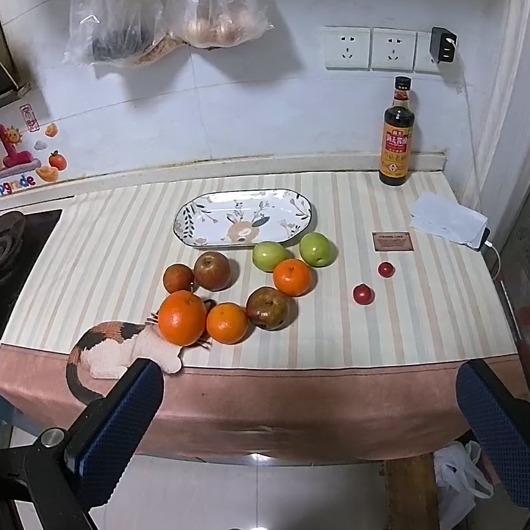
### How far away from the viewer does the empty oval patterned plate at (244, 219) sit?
70.2 cm.

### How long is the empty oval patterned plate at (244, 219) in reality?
28.4 cm.

